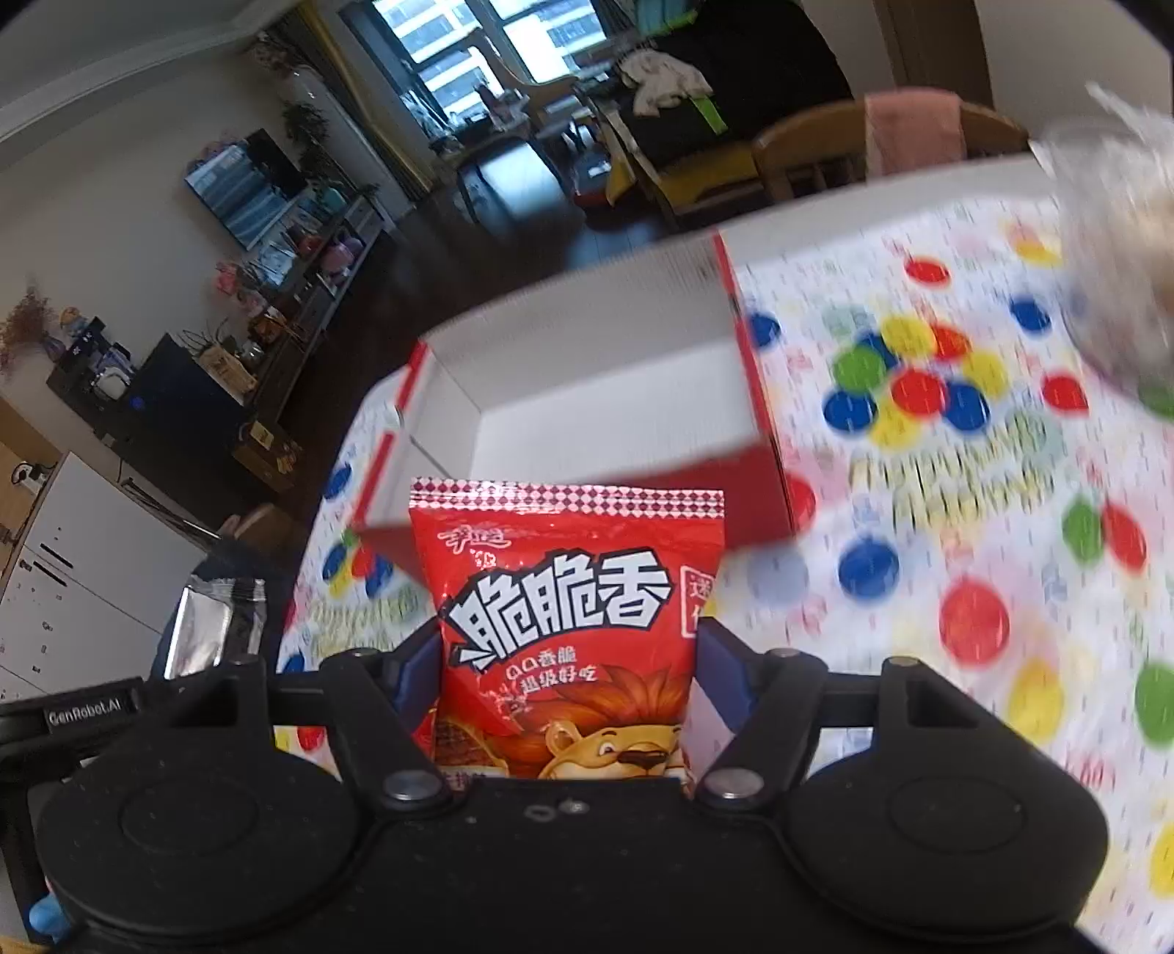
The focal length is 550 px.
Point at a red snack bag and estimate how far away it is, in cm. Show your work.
Position in the image: (569, 597)
Edge pixels: (441, 631), (694, 642)
Size in the image = √((694 − 441)² + (642 − 631)²) = 253 px
Real size ≈ 6.5 cm
Distance from the camera = focal length × real size / size in the image = 550 × 6.5 / 253 = 14.1 cm
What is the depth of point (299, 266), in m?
3.02
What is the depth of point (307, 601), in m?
0.51
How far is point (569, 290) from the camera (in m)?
0.42
